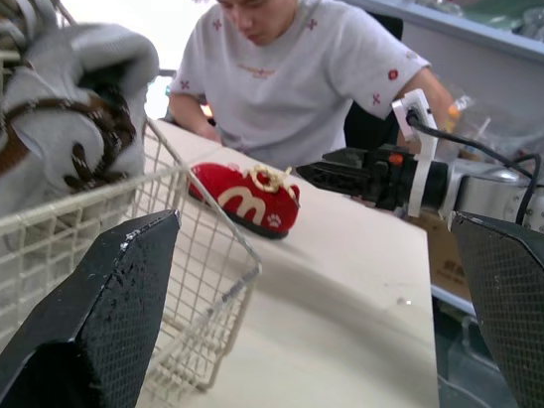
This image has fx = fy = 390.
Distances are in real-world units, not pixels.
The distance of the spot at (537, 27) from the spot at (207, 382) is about 1475 mm.
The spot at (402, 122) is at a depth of 371 mm.
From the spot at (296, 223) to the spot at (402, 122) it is 236 mm.
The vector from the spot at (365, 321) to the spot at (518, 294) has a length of 355 mm.
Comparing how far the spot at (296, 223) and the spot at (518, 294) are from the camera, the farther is the spot at (296, 223).
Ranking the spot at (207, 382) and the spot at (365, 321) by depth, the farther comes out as the spot at (365, 321).
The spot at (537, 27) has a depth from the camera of 1217 mm.
